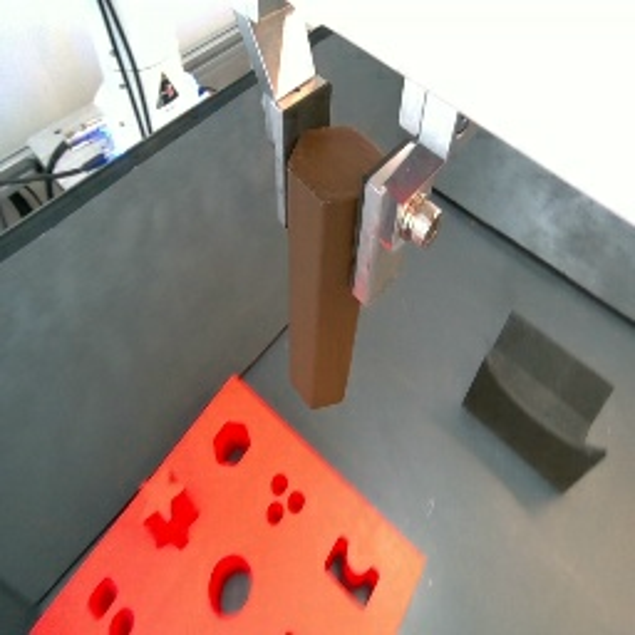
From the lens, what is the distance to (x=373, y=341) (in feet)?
1.627

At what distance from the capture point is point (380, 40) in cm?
8.7

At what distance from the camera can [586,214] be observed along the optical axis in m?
0.520

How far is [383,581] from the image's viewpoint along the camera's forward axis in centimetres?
32.4

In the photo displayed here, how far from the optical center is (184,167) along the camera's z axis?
1.398ft

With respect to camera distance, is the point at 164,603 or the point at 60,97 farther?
the point at 60,97

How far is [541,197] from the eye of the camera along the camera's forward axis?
0.545m

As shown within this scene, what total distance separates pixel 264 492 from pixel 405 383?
20.1 centimetres

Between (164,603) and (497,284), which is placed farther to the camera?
(497,284)

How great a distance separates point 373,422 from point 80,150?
54.5 cm

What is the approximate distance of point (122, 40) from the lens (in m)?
0.492

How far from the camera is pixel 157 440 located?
0.414 meters

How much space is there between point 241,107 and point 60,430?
1.062 feet

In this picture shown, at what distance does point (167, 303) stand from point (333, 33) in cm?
35.7

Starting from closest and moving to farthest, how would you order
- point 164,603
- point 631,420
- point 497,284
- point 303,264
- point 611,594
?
point 303,264 → point 164,603 → point 611,594 → point 631,420 → point 497,284

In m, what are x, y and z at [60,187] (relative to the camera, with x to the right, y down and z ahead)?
(-0.390, -0.156, 0.602)

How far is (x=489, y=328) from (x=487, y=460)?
140mm

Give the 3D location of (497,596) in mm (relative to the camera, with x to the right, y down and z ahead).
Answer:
(177, 196, 363)

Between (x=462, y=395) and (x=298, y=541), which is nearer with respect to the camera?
(x=298, y=541)

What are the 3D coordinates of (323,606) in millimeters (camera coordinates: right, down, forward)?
(11, 176, 316)

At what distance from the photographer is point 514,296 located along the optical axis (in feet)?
1.735

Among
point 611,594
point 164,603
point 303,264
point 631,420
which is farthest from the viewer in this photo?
point 631,420

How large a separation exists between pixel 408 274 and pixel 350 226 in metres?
0.439
